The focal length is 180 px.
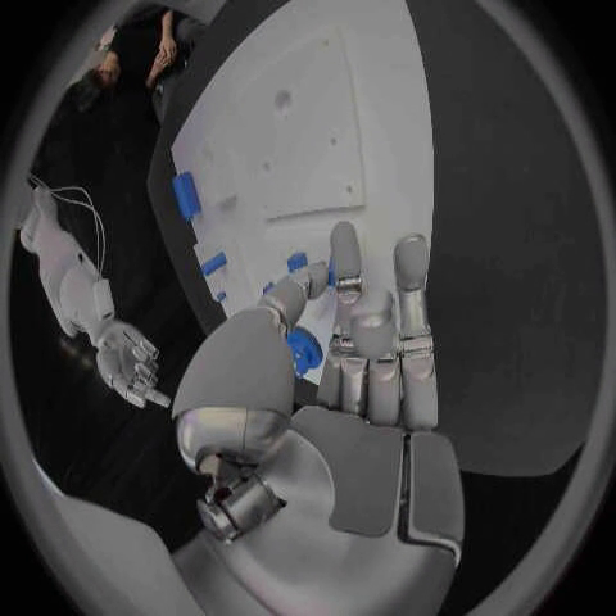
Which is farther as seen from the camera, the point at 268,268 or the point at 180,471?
the point at 180,471

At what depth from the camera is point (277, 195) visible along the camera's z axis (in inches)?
5.90

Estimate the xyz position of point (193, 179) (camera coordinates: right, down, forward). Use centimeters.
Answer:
(-19.4, -17.0, 21.5)

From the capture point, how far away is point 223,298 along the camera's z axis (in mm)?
296

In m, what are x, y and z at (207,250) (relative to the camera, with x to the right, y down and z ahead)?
(-0.188, -0.083, 0.274)

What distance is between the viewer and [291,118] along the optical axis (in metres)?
0.106

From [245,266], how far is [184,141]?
0.697 feet

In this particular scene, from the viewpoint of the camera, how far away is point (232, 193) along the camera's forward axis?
7.09 inches

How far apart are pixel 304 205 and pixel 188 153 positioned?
0.241 meters

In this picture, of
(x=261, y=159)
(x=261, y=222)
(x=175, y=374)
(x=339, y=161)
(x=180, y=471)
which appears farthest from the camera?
(x=175, y=374)

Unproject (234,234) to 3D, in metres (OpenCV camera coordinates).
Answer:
(-0.109, -0.084, 0.223)

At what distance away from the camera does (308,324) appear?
22.3 centimetres

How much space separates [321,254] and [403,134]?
104mm

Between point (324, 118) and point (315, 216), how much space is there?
0.067 meters

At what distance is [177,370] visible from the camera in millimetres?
960

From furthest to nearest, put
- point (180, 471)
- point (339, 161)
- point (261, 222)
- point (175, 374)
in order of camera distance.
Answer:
point (175, 374) > point (180, 471) > point (261, 222) > point (339, 161)

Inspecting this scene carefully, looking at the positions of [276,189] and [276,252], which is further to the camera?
[276,252]

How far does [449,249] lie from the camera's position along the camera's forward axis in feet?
0.333

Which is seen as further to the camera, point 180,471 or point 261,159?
point 180,471

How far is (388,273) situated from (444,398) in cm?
15.3

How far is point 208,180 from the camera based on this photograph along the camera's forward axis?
17.1 centimetres

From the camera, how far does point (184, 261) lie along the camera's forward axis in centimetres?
43.8

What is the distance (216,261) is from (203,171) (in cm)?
10.4
